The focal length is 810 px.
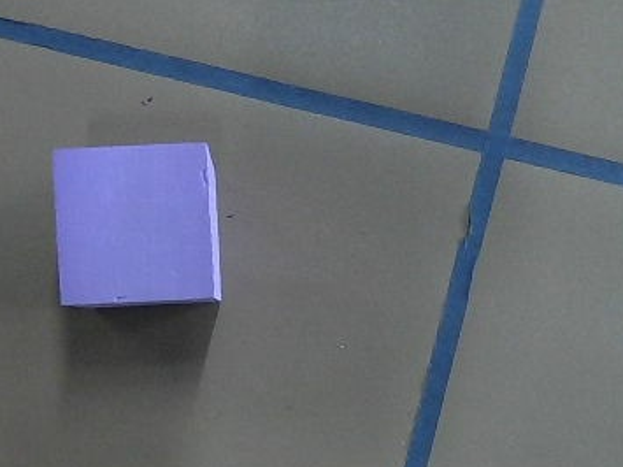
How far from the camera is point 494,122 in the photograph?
0.378 metres

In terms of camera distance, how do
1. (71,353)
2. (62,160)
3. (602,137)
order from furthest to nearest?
(602,137) → (71,353) → (62,160)

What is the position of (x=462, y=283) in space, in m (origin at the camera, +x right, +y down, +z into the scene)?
(0.067, 0.023, 0.371)

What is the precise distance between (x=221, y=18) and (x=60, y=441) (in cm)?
20.5

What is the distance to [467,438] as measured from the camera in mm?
365

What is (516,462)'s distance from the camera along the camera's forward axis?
365 millimetres

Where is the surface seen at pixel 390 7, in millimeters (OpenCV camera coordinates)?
(35, -101, 380)

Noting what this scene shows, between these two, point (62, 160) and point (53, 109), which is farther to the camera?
point (53, 109)

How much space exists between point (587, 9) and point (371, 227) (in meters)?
0.137

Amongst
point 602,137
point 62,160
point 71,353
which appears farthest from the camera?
point 602,137

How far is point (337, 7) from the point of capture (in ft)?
1.242

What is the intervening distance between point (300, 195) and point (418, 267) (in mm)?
62

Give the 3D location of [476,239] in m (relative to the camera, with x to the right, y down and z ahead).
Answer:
(0.074, 0.003, 0.373)

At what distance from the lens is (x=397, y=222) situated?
0.372 metres

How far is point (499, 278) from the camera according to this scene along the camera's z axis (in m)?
0.372

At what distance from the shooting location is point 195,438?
35.7 cm

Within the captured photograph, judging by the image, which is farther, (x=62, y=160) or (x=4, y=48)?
(x=4, y=48)

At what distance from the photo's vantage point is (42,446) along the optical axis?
35.3cm

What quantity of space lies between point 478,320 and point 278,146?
11.9cm

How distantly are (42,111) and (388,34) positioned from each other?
160 mm

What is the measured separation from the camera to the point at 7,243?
1.182 feet

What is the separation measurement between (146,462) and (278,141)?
157 mm

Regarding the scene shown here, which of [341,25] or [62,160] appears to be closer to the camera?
[62,160]
